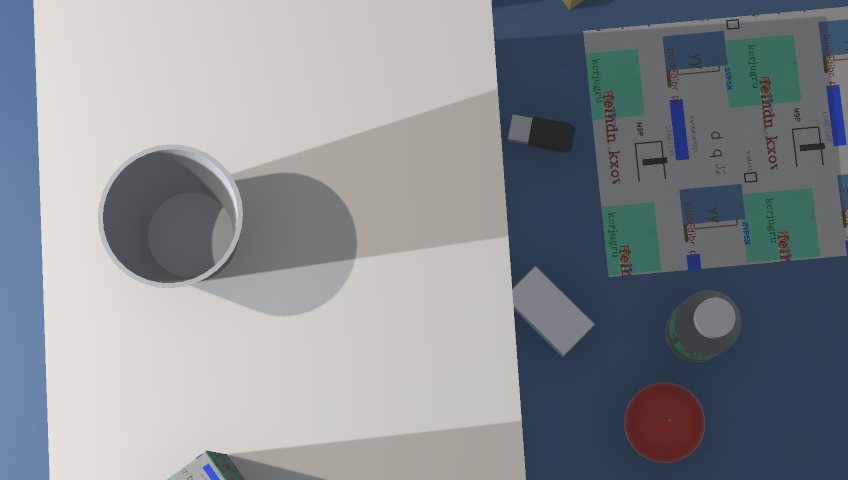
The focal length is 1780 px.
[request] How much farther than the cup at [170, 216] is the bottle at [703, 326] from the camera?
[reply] 0.20 m
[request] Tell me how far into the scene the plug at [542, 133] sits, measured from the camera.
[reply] 1.47 m
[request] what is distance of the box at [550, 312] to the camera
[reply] 1.44 m
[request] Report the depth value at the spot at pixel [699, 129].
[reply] 1.48 m
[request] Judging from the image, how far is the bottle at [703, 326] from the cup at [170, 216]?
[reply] 0.43 m
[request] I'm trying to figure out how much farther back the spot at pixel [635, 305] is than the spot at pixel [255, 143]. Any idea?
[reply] 0.32 m
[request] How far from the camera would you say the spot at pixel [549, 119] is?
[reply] 1.47 m
